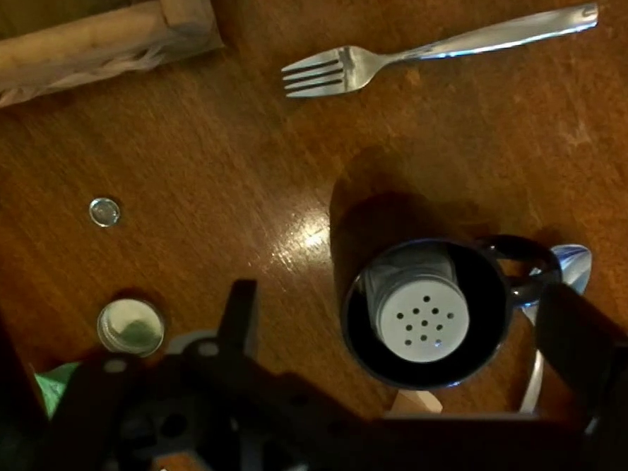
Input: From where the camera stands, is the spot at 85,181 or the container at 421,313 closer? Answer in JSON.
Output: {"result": "container at 421,313"}
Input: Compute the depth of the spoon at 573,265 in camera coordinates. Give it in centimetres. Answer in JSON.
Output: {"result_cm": 31.7}
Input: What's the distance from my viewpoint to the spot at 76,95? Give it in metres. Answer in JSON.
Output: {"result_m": 0.305}
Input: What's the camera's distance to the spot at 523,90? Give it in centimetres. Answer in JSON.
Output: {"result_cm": 31.1}
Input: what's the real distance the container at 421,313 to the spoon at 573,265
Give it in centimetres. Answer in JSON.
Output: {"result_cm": 14.1}
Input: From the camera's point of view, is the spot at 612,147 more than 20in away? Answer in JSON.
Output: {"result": false}
